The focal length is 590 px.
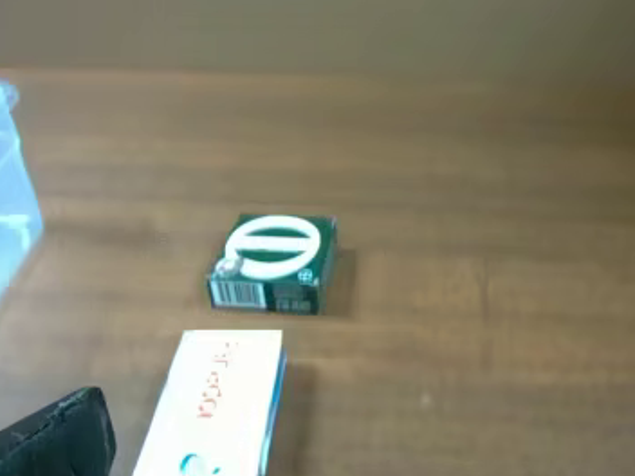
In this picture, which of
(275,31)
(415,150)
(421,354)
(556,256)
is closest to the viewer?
(421,354)

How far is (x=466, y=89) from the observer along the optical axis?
1.879 ft

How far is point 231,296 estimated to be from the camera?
349 millimetres

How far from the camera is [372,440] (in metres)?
0.280

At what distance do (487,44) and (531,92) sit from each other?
2.69 inches

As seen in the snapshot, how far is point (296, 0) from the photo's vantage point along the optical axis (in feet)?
1.890

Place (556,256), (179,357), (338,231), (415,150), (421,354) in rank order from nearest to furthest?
(179,357), (421,354), (556,256), (338,231), (415,150)

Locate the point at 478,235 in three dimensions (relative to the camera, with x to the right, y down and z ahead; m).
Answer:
(0.111, -0.002, 0.391)

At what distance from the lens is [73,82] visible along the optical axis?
0.621 meters

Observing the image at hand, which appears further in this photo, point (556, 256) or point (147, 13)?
point (147, 13)

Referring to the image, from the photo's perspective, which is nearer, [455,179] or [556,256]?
[556,256]

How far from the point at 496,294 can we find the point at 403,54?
1.101ft

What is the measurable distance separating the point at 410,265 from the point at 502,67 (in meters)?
0.321

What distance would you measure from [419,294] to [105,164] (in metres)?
0.282

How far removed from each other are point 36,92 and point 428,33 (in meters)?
0.387

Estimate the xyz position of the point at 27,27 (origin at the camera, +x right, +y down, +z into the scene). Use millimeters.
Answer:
(-291, -215, 633)

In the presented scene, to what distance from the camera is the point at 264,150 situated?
49.6 cm

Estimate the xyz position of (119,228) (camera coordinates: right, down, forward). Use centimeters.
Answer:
(-13.1, -0.8, 42.2)

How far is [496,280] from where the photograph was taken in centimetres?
35.6

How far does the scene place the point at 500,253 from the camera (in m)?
0.376

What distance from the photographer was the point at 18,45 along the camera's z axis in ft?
2.124

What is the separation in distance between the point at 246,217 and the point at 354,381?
0.432 ft

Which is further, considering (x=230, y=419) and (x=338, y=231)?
(x=338, y=231)
